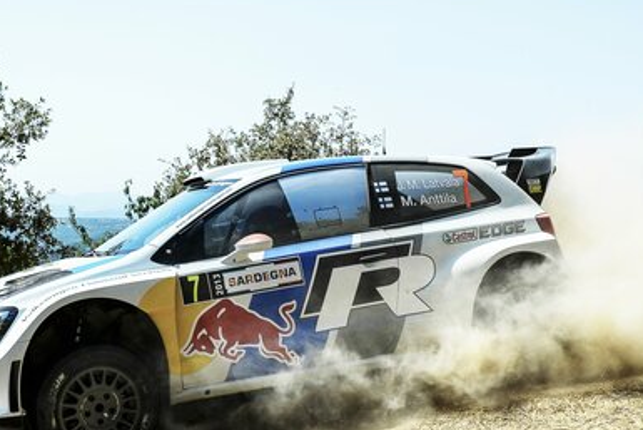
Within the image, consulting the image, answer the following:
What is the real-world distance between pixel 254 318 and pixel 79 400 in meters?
1.30

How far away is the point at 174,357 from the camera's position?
19.1 ft

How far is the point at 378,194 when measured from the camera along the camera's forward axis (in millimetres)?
6740

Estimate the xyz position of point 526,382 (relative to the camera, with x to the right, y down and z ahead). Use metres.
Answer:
(1.67, 1.36, 7.14)

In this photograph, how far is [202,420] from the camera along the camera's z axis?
677cm

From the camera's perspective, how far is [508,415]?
6.21 metres

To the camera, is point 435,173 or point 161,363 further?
point 435,173

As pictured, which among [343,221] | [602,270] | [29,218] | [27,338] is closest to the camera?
[27,338]

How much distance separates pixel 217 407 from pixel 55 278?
1.87m

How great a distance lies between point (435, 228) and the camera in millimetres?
6797

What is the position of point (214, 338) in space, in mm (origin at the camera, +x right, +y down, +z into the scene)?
(-730, 844, 5935)

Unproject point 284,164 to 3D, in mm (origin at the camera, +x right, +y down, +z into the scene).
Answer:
(-281, -380, 6706)

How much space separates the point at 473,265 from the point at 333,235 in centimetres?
115

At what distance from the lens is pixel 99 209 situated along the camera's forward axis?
1153 cm

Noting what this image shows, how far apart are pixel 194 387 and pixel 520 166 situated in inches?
145

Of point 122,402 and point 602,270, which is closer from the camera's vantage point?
point 122,402

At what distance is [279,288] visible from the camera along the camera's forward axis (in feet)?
20.1

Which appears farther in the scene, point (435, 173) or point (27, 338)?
point (435, 173)

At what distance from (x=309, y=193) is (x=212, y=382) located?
158 cm

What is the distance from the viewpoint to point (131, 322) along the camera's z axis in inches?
233

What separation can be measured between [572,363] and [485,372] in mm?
969

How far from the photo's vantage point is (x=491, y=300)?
687cm

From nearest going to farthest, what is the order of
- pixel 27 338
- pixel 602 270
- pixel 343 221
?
pixel 27 338
pixel 343 221
pixel 602 270
